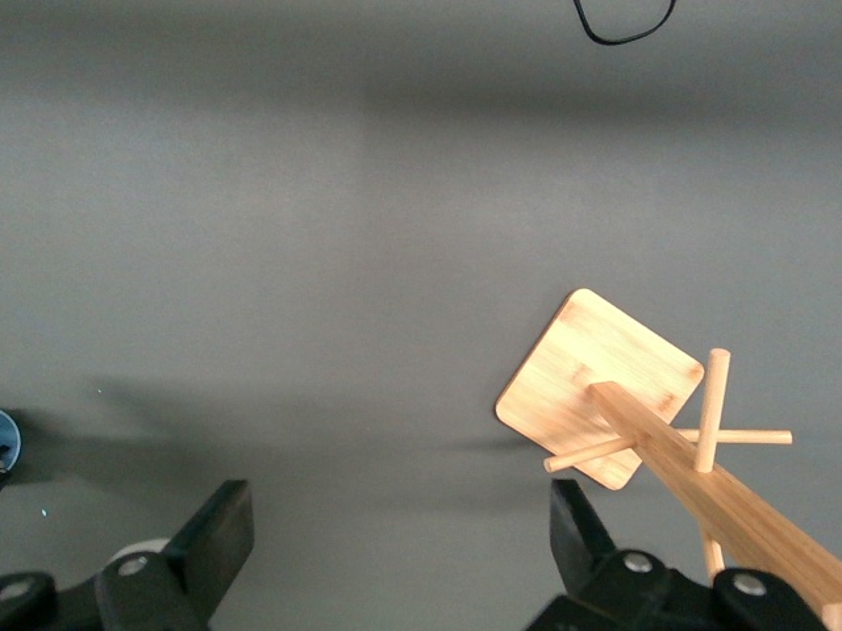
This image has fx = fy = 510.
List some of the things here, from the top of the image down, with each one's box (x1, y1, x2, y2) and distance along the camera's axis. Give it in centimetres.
- wooden mug rack: [496, 289, 842, 631], 49.4 cm
- blue cup: [0, 410, 21, 471], 54.8 cm

